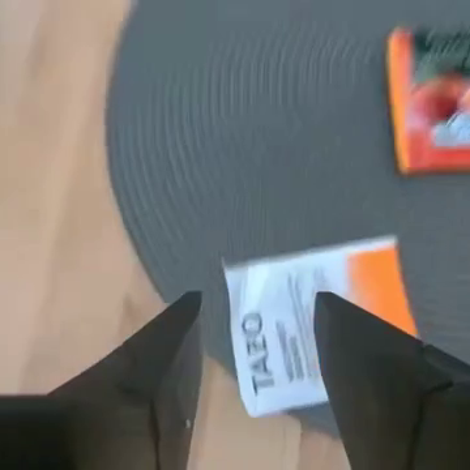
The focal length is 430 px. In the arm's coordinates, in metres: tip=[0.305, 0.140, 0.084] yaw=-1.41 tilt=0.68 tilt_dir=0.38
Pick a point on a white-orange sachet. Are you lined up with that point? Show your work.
White-orange sachet: pixel (285, 323)
Spot straight below the gripper: (280, 335)
Offset right in the picture ≈ 0.003 m
Offset up in the picture ≈ 0.005 m
Picture right, in the arm's axes = (cos(yaw), sin(yaw)) = (cos(-1.41), sin(-1.41)) = (0.160, -0.987)
Picture up, in the arm's axes = (-sin(yaw), cos(yaw)) = (0.987, 0.160)
Move = offset right · picture right + offset up · picture up = 0.003 · (0.160, -0.987) + 0.005 · (0.987, 0.160) = (0.005, -0.002) m
Target = tip + move = (0.305, 0.140) + (0.005, -0.002) = (0.310, 0.138) m
Length of the move = √(0.005² + (-0.002)²) = 0.005 m
Lined up (within 0.02 m)? 0.005 < 0.02, so yes
